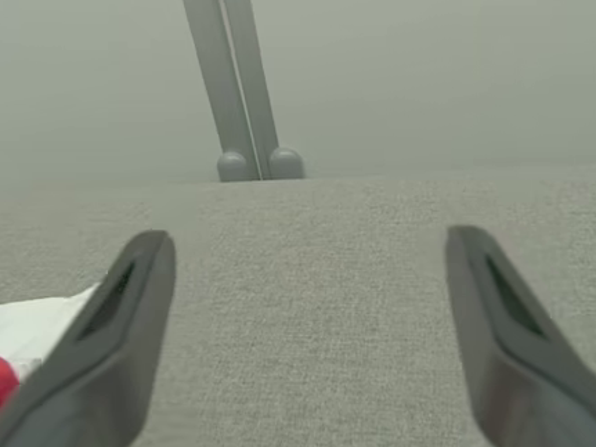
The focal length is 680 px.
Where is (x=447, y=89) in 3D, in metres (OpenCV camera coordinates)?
(0.167, -0.150, 0.758)

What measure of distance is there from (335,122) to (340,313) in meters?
0.497

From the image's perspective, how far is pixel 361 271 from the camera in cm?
36.5

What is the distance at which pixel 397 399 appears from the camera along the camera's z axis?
0.287m

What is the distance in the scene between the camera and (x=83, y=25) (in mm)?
794

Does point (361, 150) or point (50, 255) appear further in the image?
point (361, 150)

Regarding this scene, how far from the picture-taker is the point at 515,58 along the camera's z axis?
0.728m

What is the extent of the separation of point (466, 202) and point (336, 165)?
1.382ft

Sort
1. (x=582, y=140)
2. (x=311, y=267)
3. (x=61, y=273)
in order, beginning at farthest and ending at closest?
1. (x=582, y=140)
2. (x=61, y=273)
3. (x=311, y=267)

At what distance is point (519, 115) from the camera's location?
2.495ft

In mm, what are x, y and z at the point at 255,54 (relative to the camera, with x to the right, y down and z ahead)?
(-50, -195, 777)

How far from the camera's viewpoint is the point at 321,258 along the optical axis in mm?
383

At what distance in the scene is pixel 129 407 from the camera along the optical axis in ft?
0.280

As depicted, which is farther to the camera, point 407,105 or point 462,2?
point 407,105

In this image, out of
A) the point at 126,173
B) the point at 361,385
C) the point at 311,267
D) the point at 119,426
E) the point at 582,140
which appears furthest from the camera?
the point at 126,173

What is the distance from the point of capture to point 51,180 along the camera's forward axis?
3.029 ft

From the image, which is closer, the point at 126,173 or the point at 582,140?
the point at 582,140

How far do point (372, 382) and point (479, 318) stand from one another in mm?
211

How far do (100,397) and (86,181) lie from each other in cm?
87.0

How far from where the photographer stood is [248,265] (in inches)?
15.32

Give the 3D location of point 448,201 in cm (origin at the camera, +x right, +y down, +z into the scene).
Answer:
(9.4, -1.4, 42.8)

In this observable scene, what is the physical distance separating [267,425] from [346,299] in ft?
0.280

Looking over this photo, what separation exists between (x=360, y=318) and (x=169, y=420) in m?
0.101
